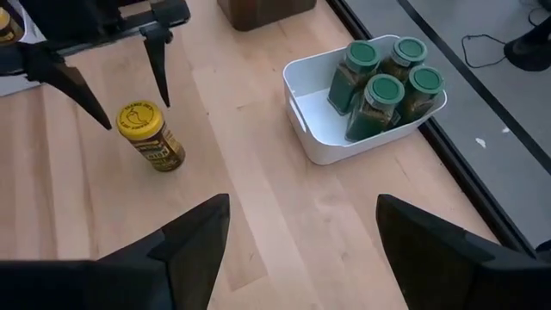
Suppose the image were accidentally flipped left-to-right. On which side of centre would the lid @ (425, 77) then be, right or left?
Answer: left
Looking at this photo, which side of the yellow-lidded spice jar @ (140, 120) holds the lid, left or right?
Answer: right
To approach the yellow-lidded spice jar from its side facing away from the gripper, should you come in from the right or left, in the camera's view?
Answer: left
